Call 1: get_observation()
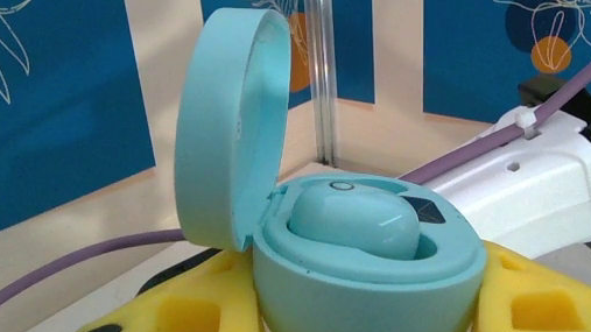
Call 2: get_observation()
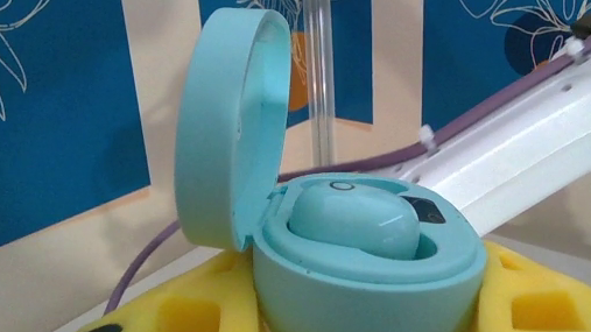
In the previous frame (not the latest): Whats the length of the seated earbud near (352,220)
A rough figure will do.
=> 21 millimetres
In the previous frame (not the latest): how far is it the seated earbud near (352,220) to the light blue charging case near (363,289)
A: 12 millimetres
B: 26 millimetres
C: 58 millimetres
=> A
